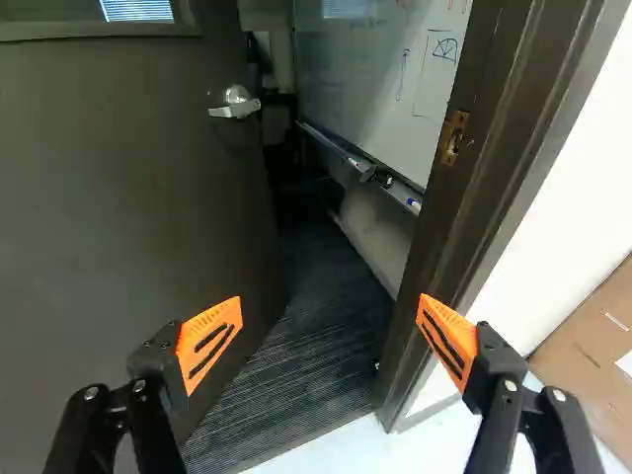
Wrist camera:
[INFO] the whiteboard seen at x=395, y=68 depth estimate (centimeters): 82.3
[INFO] the door seen at x=109, y=197 depth estimate (centimeters): 46.4
[INFO] point x=188, y=420 depth estimate (centimeters): 83.3
[INFO] point x=126, y=345 depth estimate (centimeters): 57.5
